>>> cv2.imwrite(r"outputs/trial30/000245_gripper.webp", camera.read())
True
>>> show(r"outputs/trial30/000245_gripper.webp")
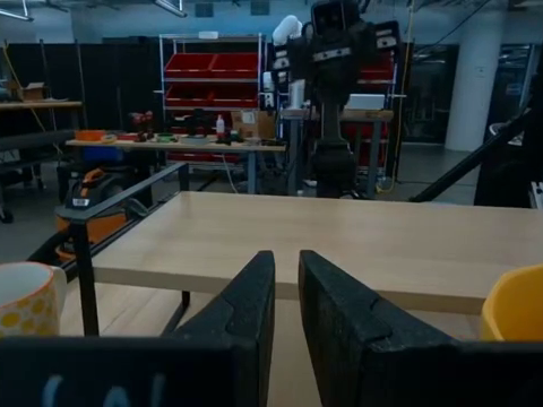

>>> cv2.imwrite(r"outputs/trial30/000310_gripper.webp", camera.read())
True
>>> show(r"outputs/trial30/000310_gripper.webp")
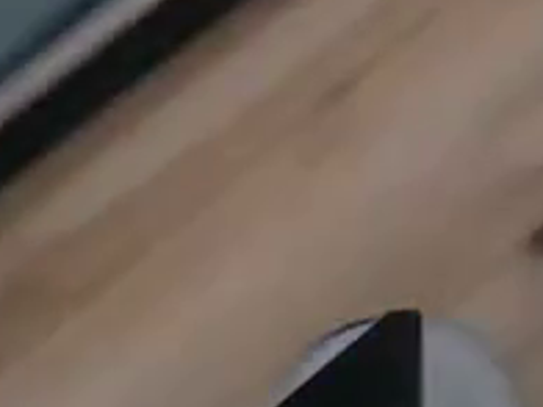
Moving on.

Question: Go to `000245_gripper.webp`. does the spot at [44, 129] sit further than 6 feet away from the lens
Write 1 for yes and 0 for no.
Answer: 1

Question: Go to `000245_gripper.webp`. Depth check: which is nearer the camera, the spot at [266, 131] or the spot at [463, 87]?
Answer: spot at [266, 131]

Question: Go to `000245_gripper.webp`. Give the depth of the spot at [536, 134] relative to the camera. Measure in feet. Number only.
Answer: 2.3

